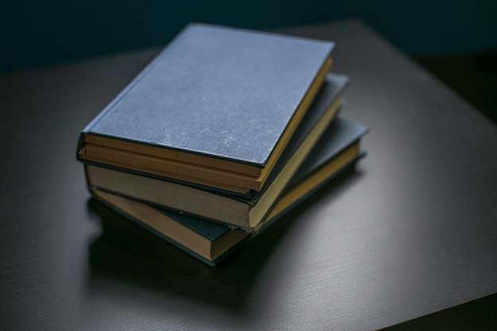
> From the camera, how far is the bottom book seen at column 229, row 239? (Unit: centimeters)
73.7 cm
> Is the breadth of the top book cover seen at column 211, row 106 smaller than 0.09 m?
No
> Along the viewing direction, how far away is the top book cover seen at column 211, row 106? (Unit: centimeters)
76.8 cm
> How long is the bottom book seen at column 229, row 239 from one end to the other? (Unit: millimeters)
186 mm
